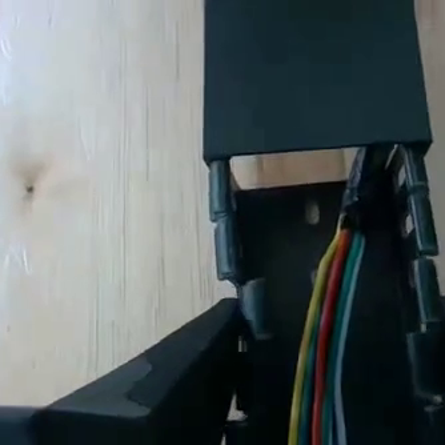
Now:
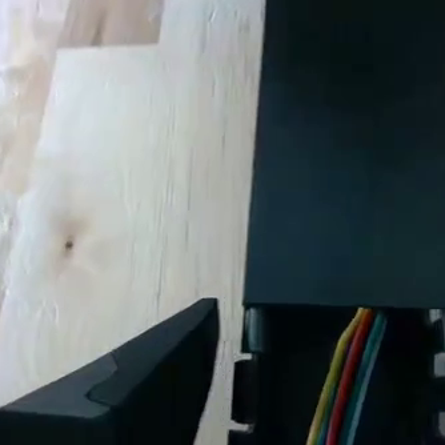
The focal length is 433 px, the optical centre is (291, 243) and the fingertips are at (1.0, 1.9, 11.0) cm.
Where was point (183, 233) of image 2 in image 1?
[144, 171]
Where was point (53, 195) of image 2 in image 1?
[10, 140]
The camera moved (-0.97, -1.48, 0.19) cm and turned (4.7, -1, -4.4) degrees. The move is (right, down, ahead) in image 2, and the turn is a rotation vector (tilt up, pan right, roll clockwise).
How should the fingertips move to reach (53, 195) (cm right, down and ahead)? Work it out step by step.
In image 1: (10, 140)
Lens distortion: small
Without the rotation = (10, 140) rotated by (-4.7, 1, 4.4) degrees = (33, 158)
Disparity in y = 158 - 195 = -37 px
Pixels from centre = 158 - 243 = -85 px
Depth = (focal length * move down - pixels from centre * move ahead) / disparity = (433 * (-1.48) - (-85) * 0.19) / (-37) = (-640.84 - (-16.15)) / (-37) = -624.69 / (-37) = 16.9 cm
Right of the camera = (x - centre x) * depth / focal length = (53 - 291) * 16.9 / 433 = -9.3 cm
Down from the camera = (y - centre y) * depth / focal length = (195 - 243) * 16.9 / 433 = -1.9 cm
From the fingertips = (right, down, depth) - fingertips = (-9.3, -1.9, 16.9) - (1.0, 1.9, 11.0) = (-10.3, -3.8, 5.9) cm
Between the fingers? no
